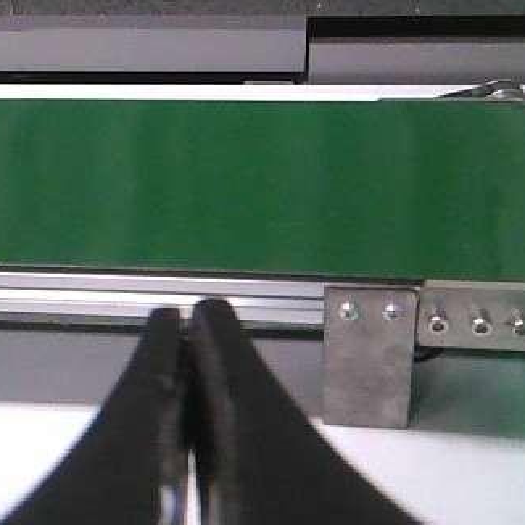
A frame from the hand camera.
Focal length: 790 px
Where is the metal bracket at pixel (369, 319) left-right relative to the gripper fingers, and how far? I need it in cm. 6.6 cm right
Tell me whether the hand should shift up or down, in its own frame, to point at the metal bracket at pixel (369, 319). down
